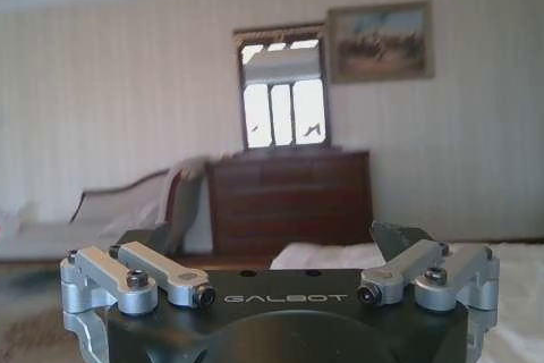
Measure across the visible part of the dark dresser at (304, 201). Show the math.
Actual span: about 114.2 cm
Opposite edges: (210, 208), (371, 197)
Span in the image = sqrt((371 - 210)^2 + (208 - 197)^2) = 161 px
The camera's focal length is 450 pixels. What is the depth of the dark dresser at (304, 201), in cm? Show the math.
Depth = focal length * actual span / span in the image = 450 * 114.2 / 161 = 319.2 cm
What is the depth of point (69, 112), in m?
3.86
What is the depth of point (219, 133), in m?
3.71
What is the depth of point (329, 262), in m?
1.47
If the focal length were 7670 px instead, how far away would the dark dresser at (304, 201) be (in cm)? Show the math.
Depth = focal length * actual span / span in the image = 7670 * 114.2 / 161 = 5440.5 cm
